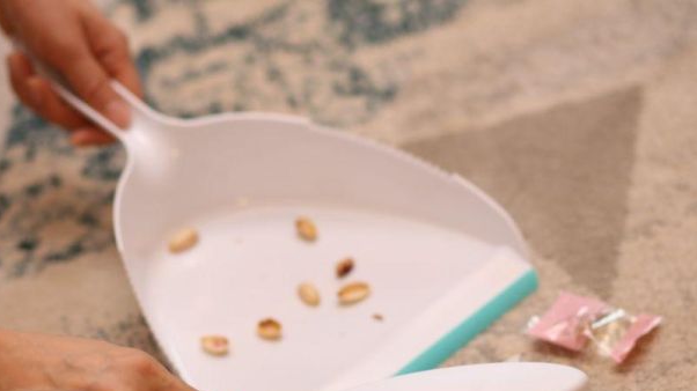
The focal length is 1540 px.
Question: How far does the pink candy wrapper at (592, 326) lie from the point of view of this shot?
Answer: ~86.9 cm

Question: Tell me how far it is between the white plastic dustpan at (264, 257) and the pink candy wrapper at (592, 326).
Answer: ~21.6 cm

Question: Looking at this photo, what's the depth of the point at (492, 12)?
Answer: ~113.8 cm

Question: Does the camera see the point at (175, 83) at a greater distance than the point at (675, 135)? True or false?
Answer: True

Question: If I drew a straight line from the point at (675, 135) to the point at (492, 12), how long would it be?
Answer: ~21.5 cm

